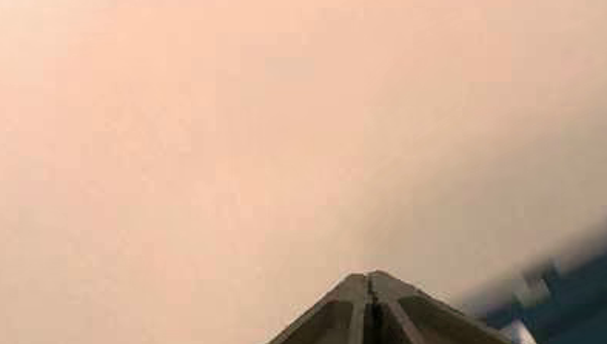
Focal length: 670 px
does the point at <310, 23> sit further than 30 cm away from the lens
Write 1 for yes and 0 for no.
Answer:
1
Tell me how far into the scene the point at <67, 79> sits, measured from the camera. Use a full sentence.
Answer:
The point at <67, 79> appears at a camera distance of 50.8 cm.
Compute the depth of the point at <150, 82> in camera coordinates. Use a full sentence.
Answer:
From the viewpoint of this photo, the point at <150, 82> is 50.2 cm away.
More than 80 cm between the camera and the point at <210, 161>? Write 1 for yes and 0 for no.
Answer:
0
